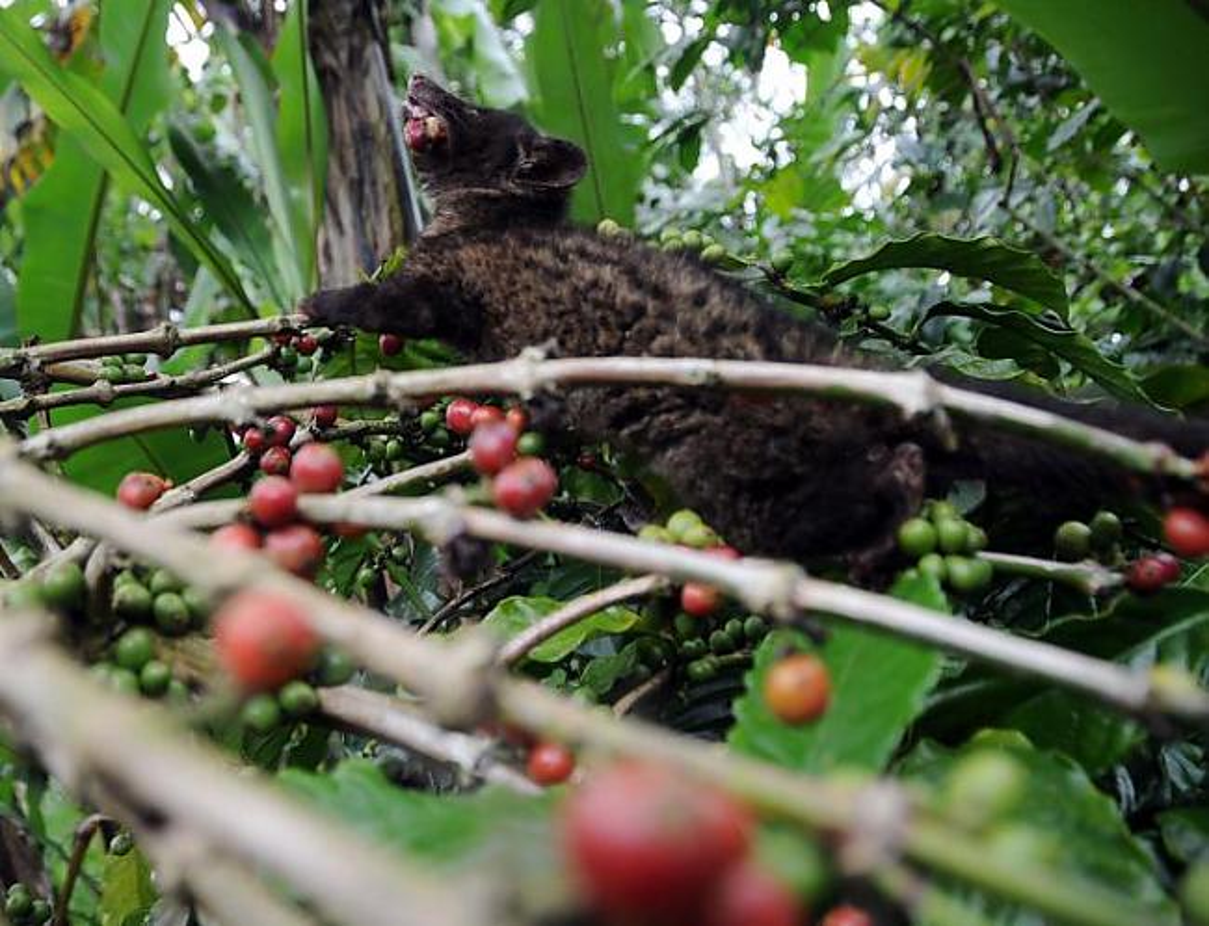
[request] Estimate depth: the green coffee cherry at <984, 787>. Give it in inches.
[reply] About 11 inches.
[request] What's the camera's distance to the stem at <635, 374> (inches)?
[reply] About 15 inches.
